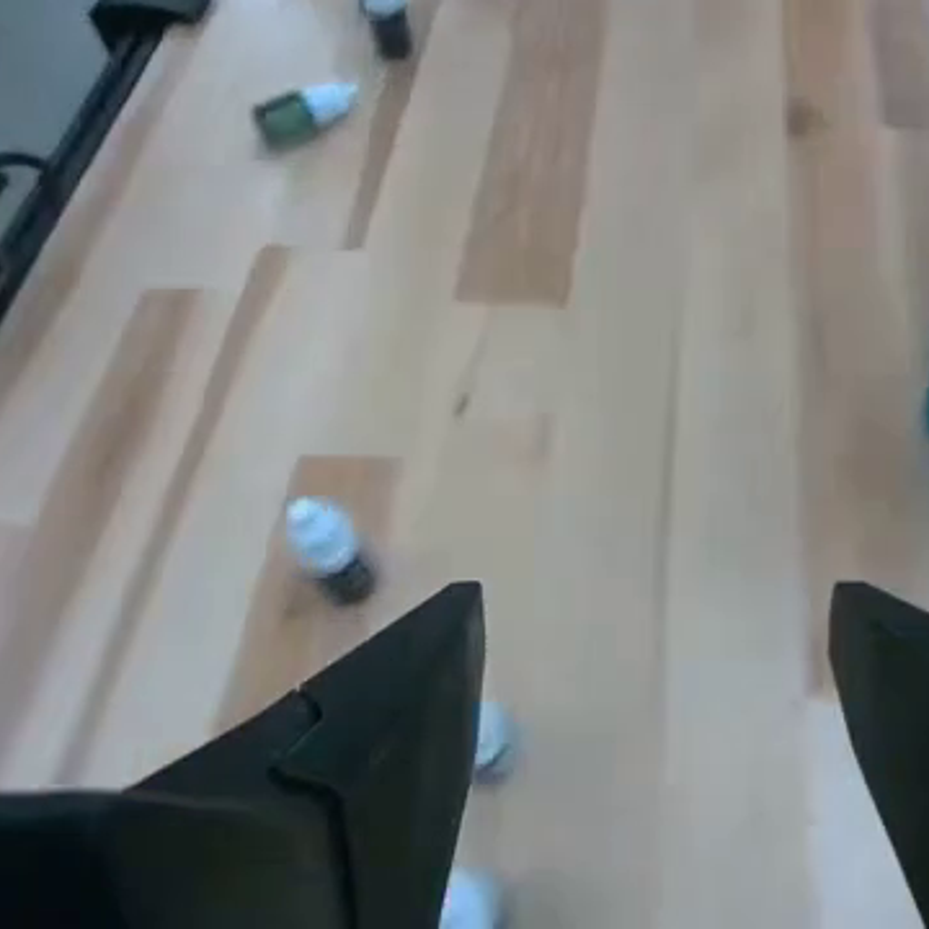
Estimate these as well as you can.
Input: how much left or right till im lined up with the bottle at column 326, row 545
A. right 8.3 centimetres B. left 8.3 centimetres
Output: B. left 8.3 centimetres
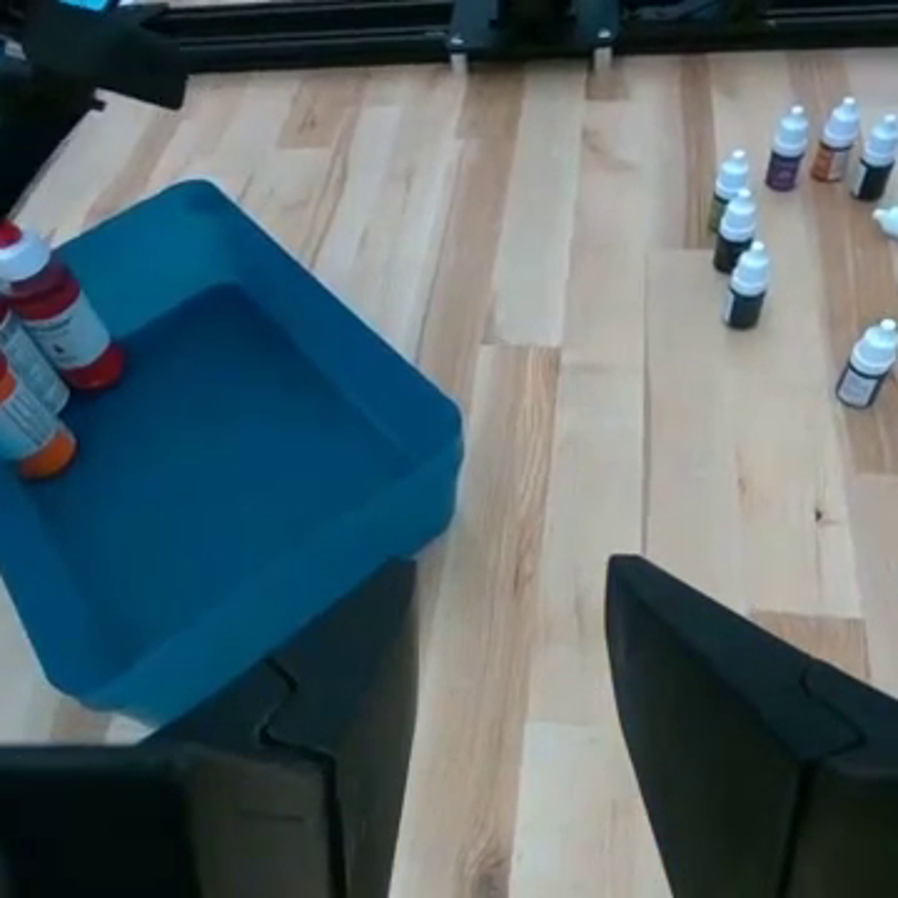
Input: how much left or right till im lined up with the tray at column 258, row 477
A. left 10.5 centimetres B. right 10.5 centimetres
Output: A. left 10.5 centimetres
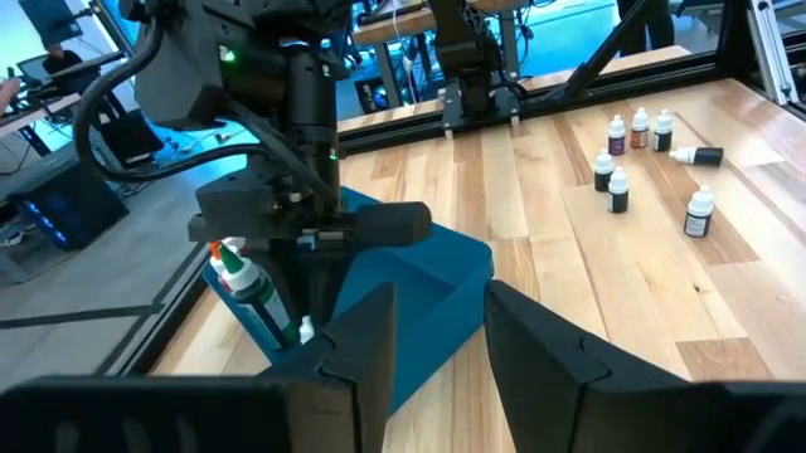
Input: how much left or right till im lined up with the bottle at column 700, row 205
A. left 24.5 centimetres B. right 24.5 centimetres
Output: B. right 24.5 centimetres
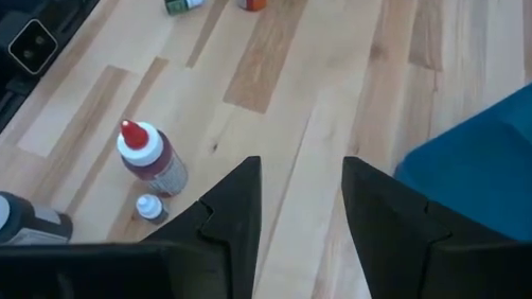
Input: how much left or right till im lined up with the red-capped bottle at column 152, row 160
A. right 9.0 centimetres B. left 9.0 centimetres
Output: B. left 9.0 centimetres
